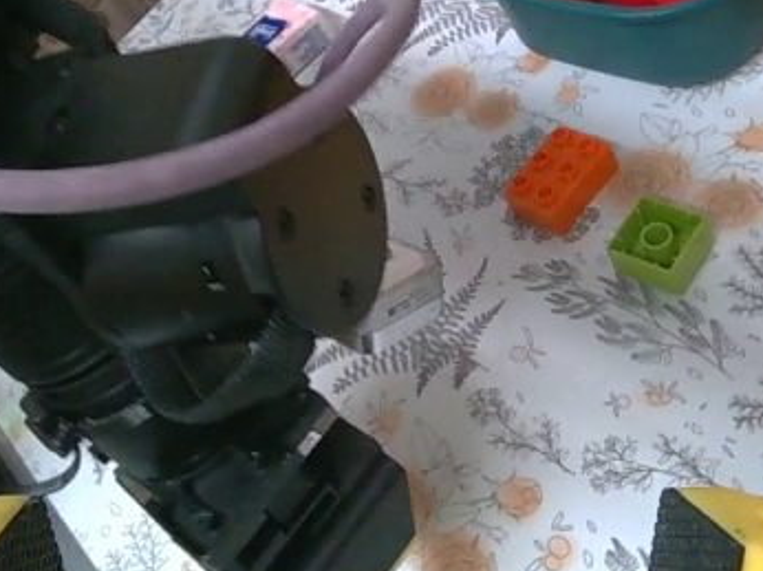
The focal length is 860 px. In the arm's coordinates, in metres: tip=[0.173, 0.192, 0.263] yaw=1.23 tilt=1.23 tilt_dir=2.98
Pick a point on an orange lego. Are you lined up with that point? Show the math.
Orange lego: at (563, 177)
Where the gripper would land if it went straight down: below the picture
Error right in the picture: about 0.003 m
Error up in the picture: about 0.251 m
Picture right, in the arm's axes = (cos(yaw), sin(yaw)) = (cos(1.23), sin(1.23)) = (0.334, 0.942)
Picture up, in the arm's axes = (-sin(yaw), cos(yaw)) = (-0.942, 0.334)
Move = error right * picture right + error up * picture up = 0.003 * (0.334, 0.942) + 0.251 * (-0.942, 0.334) = (-0.235, 0.087) m
New position = tip + move = (0.173, 0.192) + (-0.235, 0.087) = (-0.062, 0.279) m
Length of the move = sqrt((-0.235)^2 + 0.087^2) = 0.251 m
Lined up (within 0.02 m)? 0.251 >= 0.02, so no
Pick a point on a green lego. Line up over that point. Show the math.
Green lego: at (662, 241)
Where the gripper would land if it went straight down: below the picture
Error right in the picture: about 0.037 m
Error up in the picture: about 0.205 m
Picture right, in the arm's axes = (cos(yaw), sin(yaw)) = (cos(1.23), sin(1.23)) = (0.334, 0.942)
Picture up, in the arm's axes = (-sin(yaw), cos(yaw)) = (-0.942, 0.334)
Move = error right * picture right + error up * picture up = 0.037 * (0.334, 0.942) + 0.205 * (-0.942, 0.334) = (-0.181, 0.103) m
New position = tip + move = (0.173, 0.192) + (-0.181, 0.103) = (-0.008, 0.295) m
Length of the move = sqrt((-0.181)^2 + 0.103^2) = 0.208 m
Lined up before moving (within 0.02 m)? 0.208 >= 0.02, so no
